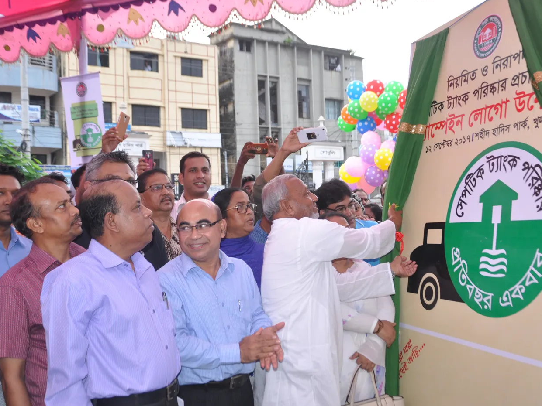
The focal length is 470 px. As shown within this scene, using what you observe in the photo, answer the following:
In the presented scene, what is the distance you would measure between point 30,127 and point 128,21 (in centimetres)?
1530

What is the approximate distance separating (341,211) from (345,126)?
422 centimetres

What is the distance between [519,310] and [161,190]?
89.6 inches

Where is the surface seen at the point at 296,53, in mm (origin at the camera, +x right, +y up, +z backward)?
(1275, 7475, -23696)

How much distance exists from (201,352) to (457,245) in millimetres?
1538

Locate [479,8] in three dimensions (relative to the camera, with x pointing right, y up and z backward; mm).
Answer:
(1173, 1091, -2638)

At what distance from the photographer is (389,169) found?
10.2 feet

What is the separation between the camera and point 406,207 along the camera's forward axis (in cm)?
309

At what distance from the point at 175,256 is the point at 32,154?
17.9 metres

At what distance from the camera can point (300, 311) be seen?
96.3 inches

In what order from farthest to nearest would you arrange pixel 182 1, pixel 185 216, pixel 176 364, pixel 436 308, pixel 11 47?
pixel 11 47 → pixel 182 1 → pixel 436 308 → pixel 185 216 → pixel 176 364

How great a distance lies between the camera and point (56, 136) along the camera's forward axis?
58.7ft

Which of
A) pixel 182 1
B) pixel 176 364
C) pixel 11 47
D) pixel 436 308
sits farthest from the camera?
pixel 11 47

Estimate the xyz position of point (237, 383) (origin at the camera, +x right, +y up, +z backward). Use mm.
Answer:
(-158, -854, -2215)

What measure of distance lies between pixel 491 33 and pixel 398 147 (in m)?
0.83

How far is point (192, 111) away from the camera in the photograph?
20.8 m

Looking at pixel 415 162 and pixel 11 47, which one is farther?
pixel 11 47

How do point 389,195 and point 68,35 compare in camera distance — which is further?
point 68,35

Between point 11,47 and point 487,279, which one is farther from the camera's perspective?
point 11,47

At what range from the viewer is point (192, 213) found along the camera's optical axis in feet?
7.47

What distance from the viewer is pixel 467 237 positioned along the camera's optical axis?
101 inches

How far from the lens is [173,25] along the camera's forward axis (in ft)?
12.7

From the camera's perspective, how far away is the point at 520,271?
7.37ft
